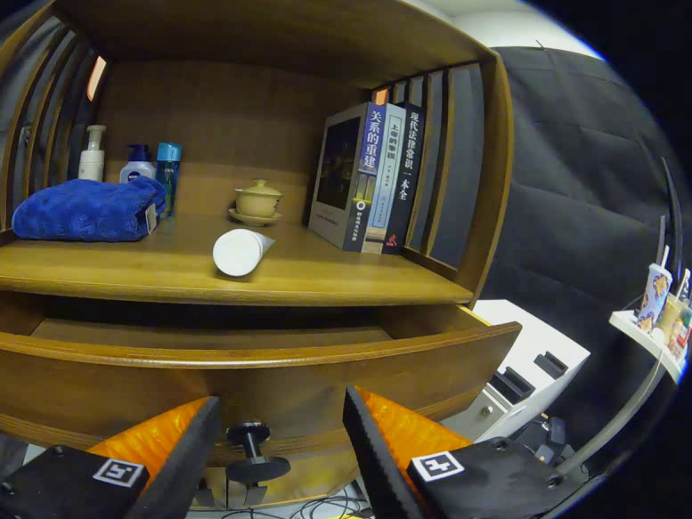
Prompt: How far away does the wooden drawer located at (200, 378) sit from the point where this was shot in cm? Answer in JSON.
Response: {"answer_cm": 10.8}

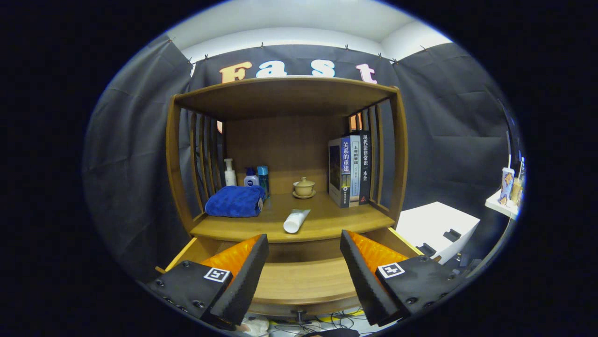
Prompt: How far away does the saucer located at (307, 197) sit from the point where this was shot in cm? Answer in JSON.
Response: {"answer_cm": 59.4}

